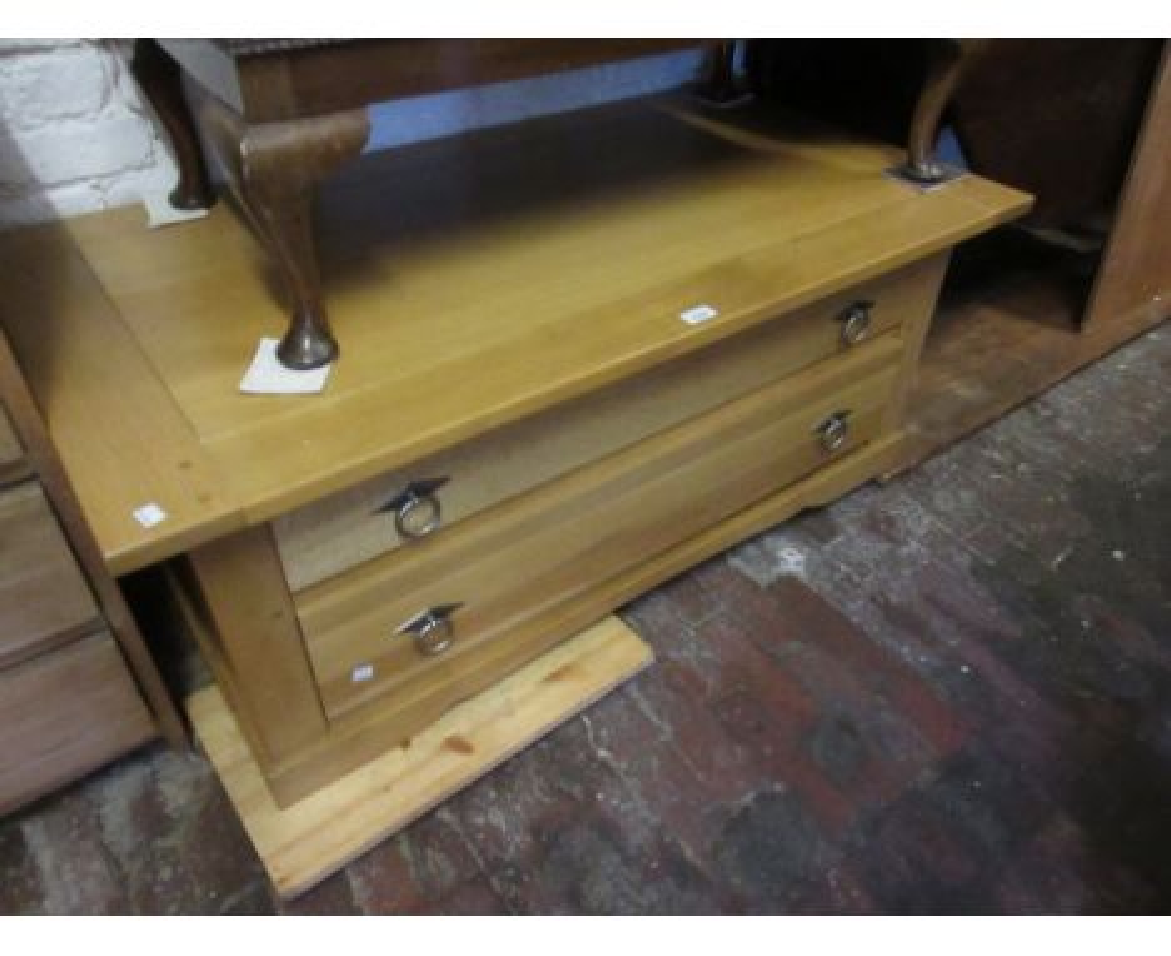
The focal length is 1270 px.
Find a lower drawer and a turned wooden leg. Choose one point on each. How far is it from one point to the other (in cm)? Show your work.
Lower drawer: pixel (581, 531), depth: about 149.5 cm
Turned wooden leg: pixel (288, 203), depth: about 116.8 cm
Offset across the image: about 41.5 cm
Depth offset = 149.5 - 116.8 = 32.7 cm
Total distance = sqrt(offset across the image^2 + depth offset^2) = sqrt(41.5^2 + 32.7^2) = 52.8 cm
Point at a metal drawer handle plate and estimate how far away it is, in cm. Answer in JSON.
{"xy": [416, 509], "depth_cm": 128.4}
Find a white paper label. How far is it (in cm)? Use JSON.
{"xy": [281, 376], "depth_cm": 125.6}
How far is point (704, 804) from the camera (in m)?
1.44
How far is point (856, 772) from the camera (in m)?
1.48
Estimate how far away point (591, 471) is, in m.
1.45
